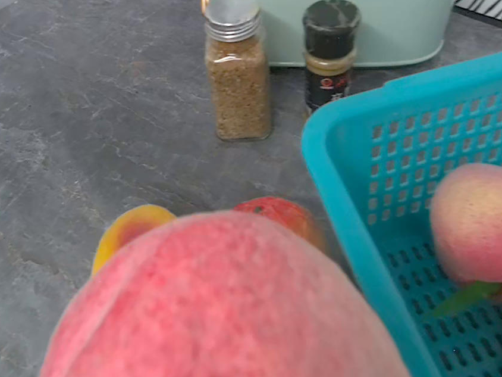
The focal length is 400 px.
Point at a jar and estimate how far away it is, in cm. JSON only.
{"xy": [235, 59], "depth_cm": 30.2}
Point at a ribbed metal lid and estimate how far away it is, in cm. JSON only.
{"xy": [231, 12], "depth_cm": 29.3}
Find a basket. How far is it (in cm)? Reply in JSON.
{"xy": [497, 109], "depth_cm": 24.9}
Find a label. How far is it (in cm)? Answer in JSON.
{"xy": [326, 89], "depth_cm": 31.7}
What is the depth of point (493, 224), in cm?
20.9
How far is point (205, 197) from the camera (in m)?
0.33
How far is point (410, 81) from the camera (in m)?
0.24
